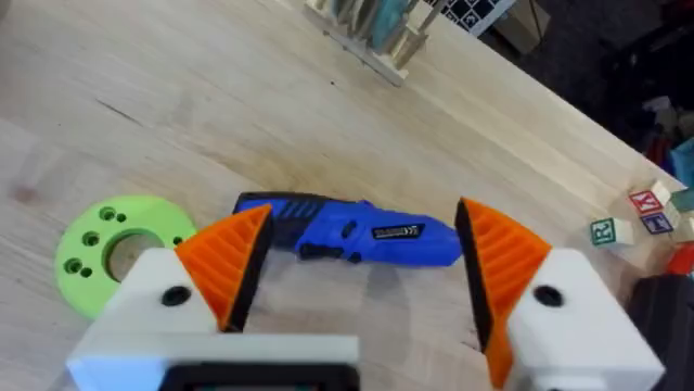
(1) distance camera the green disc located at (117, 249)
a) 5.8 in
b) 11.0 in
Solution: b)
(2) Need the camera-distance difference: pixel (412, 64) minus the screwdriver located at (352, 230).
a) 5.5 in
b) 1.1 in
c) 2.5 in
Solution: a)
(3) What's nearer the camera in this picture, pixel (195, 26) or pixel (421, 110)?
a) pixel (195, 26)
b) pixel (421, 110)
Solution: a)
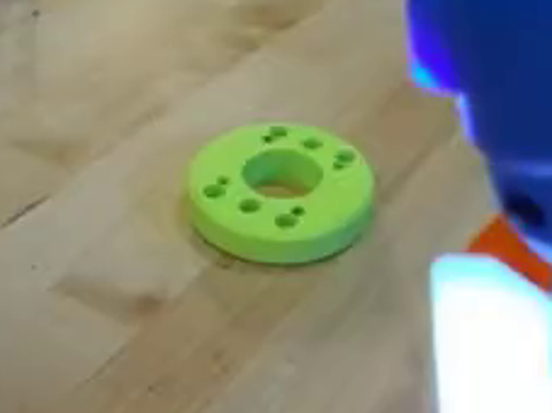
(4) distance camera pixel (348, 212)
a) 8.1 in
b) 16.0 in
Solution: b)
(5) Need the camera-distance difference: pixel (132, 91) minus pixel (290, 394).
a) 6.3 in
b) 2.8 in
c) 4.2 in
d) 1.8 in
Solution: a)
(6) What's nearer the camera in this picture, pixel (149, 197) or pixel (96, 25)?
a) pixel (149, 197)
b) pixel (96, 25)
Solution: a)
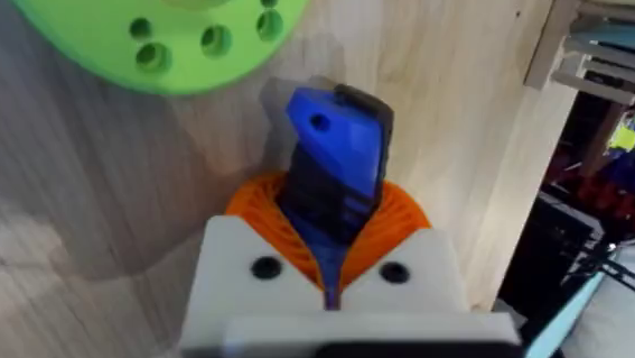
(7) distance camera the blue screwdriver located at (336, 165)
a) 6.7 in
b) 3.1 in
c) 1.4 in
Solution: a)
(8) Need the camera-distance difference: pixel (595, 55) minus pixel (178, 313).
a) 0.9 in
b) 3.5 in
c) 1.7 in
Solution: b)
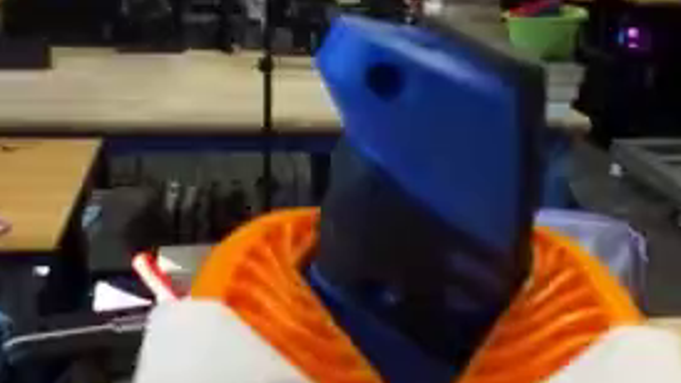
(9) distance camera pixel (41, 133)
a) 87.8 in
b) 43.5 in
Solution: a)
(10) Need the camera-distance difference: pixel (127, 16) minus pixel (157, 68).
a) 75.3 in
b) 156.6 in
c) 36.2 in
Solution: c)
